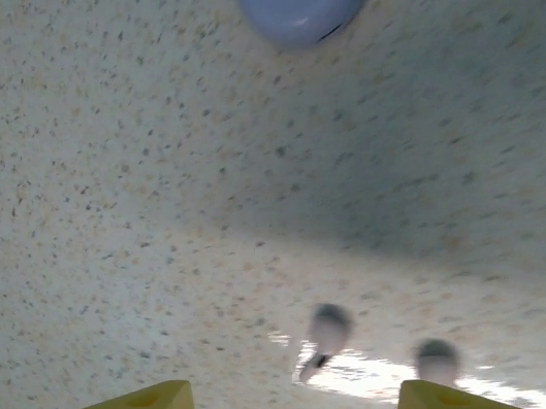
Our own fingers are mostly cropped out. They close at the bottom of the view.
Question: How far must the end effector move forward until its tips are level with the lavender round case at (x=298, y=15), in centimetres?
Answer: 9.5cm in the pointing direction.

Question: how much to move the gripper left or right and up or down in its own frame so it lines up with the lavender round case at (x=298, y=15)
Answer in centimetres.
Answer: It's 0.1cm right and 8.4cm up in the gripper's frame.

